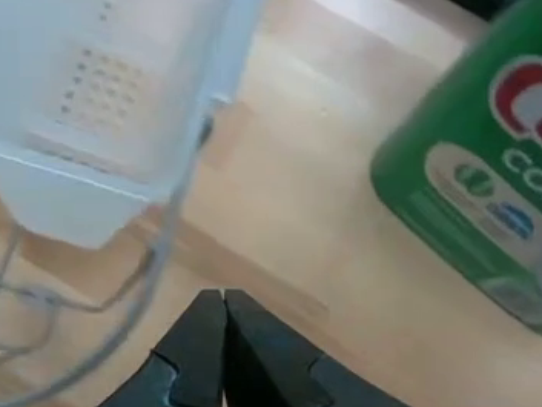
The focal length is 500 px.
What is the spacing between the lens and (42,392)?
205mm

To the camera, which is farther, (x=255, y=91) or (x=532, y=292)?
(x=255, y=91)

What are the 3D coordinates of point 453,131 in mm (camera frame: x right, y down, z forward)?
(70, -28, 211)

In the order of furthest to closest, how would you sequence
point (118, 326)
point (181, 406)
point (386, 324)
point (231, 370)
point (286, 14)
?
point (286, 14)
point (386, 324)
point (118, 326)
point (231, 370)
point (181, 406)

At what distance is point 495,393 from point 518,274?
0.06 meters

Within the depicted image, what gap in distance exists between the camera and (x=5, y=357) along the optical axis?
0.21 m

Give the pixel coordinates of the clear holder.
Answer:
(85, 92)

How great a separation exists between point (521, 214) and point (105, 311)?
0.18m

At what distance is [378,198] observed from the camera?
281 millimetres

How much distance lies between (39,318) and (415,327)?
0.18m

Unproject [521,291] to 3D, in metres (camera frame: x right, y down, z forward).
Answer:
(0.115, 0.041, 0.250)

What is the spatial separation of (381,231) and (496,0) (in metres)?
0.17

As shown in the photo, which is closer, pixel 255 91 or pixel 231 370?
pixel 231 370

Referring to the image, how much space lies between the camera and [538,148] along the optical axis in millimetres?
187

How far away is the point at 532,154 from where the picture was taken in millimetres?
190

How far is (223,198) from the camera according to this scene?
0.851 ft

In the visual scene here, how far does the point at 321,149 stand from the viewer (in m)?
0.28

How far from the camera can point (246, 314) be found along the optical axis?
0.09m
